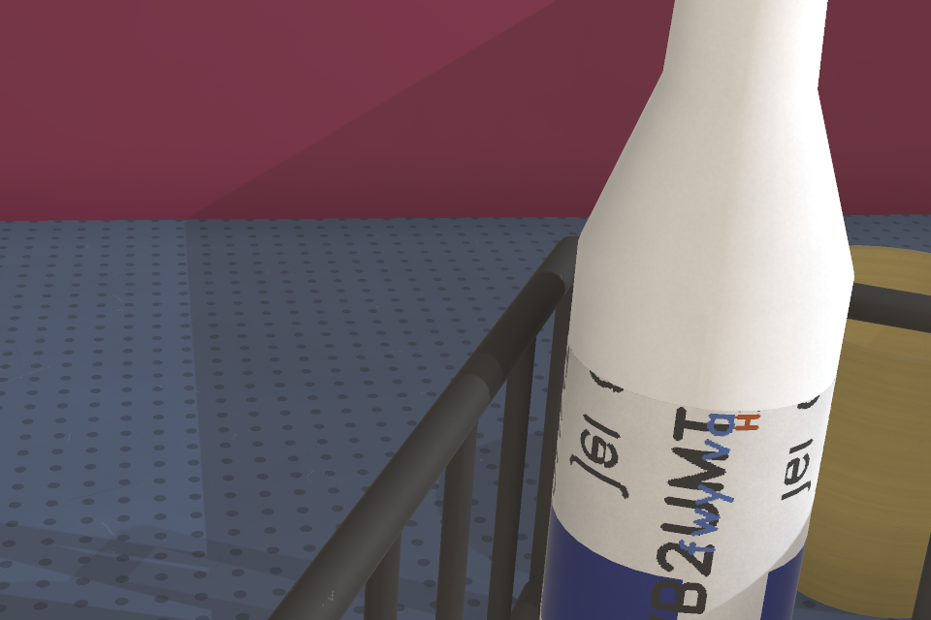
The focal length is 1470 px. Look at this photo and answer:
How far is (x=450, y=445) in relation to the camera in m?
0.282

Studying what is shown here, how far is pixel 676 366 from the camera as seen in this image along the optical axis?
11.86 inches

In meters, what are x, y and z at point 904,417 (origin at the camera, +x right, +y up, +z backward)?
(0.120, -0.029, -0.402)

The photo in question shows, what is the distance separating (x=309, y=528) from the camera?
0.464 metres

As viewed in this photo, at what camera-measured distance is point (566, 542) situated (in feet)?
1.101

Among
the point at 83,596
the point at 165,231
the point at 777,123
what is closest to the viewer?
the point at 777,123

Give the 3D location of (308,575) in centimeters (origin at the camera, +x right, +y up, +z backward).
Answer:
(-2.5, -4.3, -23.4)

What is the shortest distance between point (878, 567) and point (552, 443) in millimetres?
107

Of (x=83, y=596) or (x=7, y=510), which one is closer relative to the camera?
(x=83, y=596)

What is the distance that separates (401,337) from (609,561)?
28.6cm

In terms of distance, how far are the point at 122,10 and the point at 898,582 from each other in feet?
1.396

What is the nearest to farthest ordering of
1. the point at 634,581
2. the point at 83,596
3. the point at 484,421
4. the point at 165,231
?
the point at 634,581
the point at 83,596
the point at 484,421
the point at 165,231

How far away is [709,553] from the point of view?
31.7cm

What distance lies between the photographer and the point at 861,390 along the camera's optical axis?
40.3 cm

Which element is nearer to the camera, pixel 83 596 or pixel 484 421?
pixel 83 596

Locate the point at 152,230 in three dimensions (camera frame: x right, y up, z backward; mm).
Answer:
(-148, 38, -695)

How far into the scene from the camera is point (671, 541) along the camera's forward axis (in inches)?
12.46

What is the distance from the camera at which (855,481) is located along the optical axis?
0.418 metres

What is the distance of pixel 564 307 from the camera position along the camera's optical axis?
1.277 feet

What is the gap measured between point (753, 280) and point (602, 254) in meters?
0.033

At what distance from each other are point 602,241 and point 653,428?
0.134 feet

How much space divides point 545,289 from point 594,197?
403 mm
